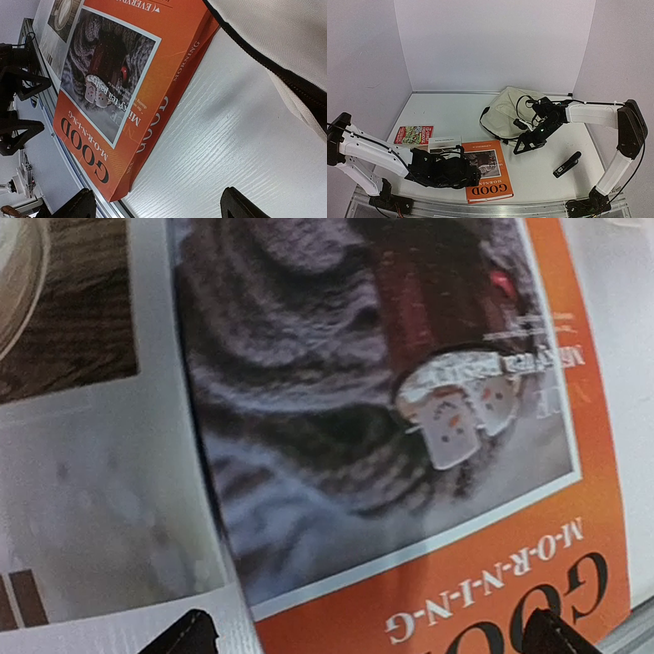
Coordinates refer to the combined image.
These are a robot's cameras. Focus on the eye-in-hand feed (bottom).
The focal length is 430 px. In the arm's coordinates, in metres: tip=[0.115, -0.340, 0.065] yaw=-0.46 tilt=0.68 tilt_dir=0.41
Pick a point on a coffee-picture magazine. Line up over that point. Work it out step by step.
Coffee-picture magazine: at (49, 313)
Spot straight below the gripper: (333, 596)
Offset right in the image ~ -0.083 m
Offset up in the image ~ 0.079 m
Image right, in the arm's axes = (cos(yaw), sin(yaw)) = (cos(-0.46), sin(-0.46)) = (0.896, -0.444)
Image up, in the arm's axes = (-sin(yaw), cos(yaw)) = (0.444, 0.896)
Move = offset right * image right + offset up * image up = -0.083 * (0.896, -0.444) + 0.079 * (0.444, 0.896) = (-0.039, 0.108) m
Target = tip + move = (0.115, -0.340) + (-0.039, 0.108) = (0.076, -0.232) m
Length of the move = sqrt((-0.039)**2 + 0.108**2) = 0.115 m
Already lined up (within 0.02 m)? 0.115 >= 0.02, so no
